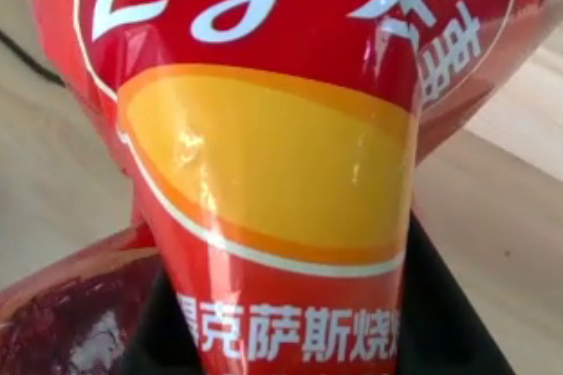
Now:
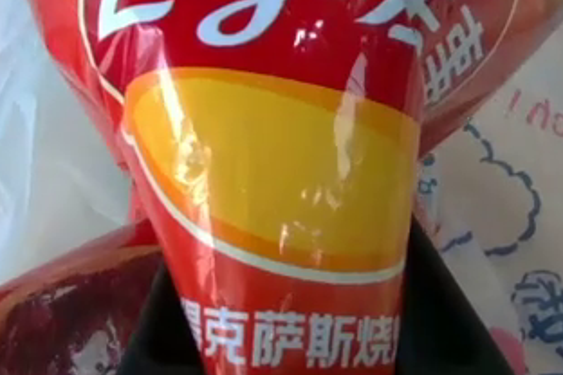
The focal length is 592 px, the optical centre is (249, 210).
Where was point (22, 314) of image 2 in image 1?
on the gripper
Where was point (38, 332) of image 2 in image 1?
on the gripper
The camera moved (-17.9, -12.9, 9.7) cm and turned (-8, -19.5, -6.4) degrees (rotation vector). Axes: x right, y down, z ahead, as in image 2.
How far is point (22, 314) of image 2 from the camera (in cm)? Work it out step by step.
Same point in image 1: it moves with the camera, so can't triangulate
Depth by eye ≈ 9.6 cm
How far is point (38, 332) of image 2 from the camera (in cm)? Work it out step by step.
Same point in image 1: it moves with the camera, so can't triangulate
Depth by eye ≈ 9.4 cm
